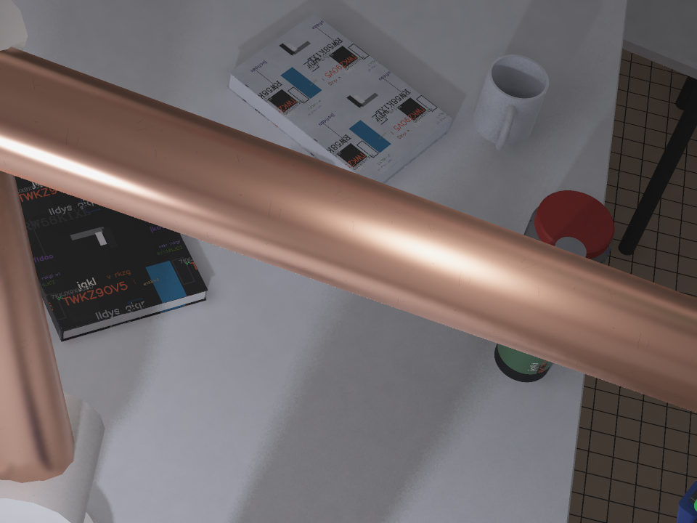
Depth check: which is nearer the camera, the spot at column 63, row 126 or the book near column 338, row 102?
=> the spot at column 63, row 126
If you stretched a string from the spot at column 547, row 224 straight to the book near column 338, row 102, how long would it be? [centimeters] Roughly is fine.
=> 29 centimeters
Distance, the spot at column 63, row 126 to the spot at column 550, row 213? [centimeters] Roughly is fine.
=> 80 centimeters
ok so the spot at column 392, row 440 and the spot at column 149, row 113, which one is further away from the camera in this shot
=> the spot at column 392, row 440
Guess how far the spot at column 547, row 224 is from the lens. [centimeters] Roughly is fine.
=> 168 centimeters
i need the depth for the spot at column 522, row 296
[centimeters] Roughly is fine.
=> 106 centimeters
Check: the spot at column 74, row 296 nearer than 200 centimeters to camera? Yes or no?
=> yes
